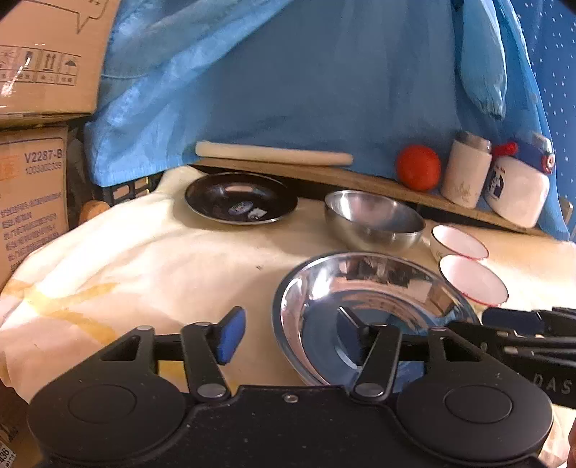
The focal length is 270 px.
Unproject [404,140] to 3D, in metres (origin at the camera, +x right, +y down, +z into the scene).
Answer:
(0.177, -0.169, 0.369)

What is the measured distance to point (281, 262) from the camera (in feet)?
0.91

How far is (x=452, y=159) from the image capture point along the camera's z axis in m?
0.33

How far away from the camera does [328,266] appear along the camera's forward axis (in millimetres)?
212

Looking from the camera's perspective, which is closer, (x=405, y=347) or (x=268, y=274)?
(x=405, y=347)

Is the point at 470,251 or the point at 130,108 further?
the point at 470,251

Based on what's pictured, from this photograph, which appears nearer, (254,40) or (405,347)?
(405,347)

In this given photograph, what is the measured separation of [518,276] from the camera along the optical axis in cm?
31.0

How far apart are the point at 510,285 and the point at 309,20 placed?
0.49 meters

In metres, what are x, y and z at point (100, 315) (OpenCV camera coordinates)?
(-0.138, 0.049, 0.155)

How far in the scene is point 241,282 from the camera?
9.43 inches

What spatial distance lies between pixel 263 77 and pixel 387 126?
20.4 cm

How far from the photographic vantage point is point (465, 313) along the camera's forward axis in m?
0.17

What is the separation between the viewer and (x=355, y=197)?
0.35m

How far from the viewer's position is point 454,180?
13.30 inches

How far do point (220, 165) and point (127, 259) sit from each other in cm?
21.2

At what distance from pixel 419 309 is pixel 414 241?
106mm

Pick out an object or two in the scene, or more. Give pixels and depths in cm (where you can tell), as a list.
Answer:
- steel bowl [374,220]
- large shiny steel plate [378,287]: 22.0 cm
- small dark steel plate [241,197]: 40.8 cm
